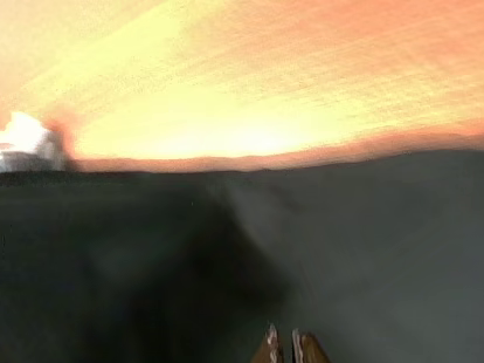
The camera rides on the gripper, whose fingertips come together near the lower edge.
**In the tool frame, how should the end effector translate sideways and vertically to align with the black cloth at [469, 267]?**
right by 8.0 cm, down by 2.6 cm

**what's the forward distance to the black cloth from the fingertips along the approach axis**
approx. 7.8 cm

